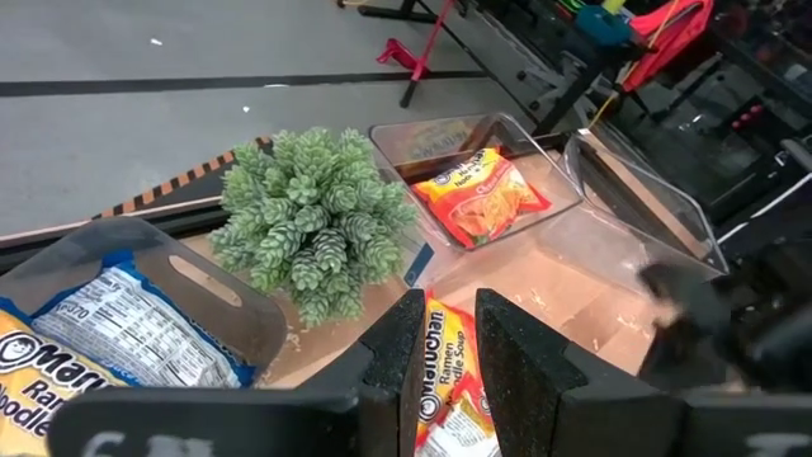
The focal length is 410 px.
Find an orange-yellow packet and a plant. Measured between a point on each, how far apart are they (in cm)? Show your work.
Orange-yellow packet: pixel (480, 194), depth ≈ 50.5 cm
Plant: pixel (320, 217), depth ≈ 27.8 cm
Gap across the image ≈ 15.1 cm
Depth gap = 50.5 - 27.8 = 22.7 cm
Distance = √(gap across the image² + depth gap²) = √(15.1² + 22.7²) = 27.3 cm
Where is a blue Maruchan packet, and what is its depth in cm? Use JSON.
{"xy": [114, 317], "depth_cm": 24.9}
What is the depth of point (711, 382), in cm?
23.7
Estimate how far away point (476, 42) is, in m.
3.17
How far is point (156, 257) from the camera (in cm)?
27.9
